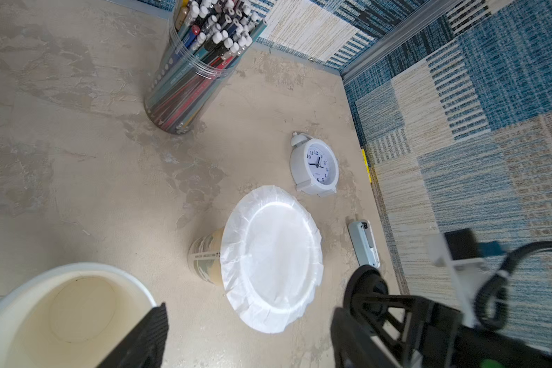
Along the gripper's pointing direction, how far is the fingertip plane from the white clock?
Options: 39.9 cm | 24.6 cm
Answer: 39.9 cm
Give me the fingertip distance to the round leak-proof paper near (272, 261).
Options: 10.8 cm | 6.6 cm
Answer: 10.8 cm
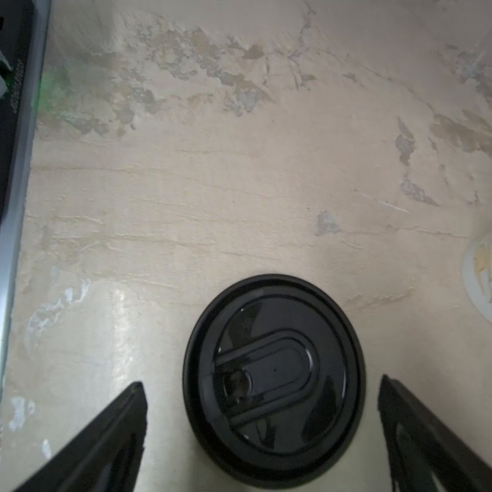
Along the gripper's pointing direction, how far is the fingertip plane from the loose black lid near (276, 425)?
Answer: 1.0 cm
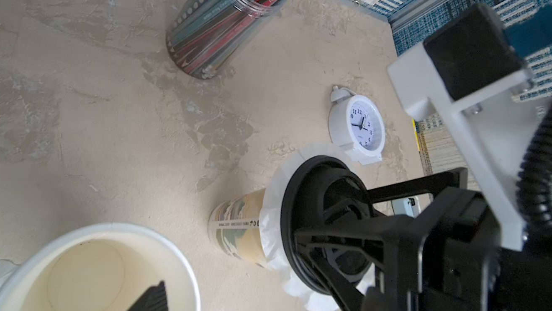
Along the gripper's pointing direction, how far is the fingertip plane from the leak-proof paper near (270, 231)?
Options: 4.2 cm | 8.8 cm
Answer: 8.8 cm
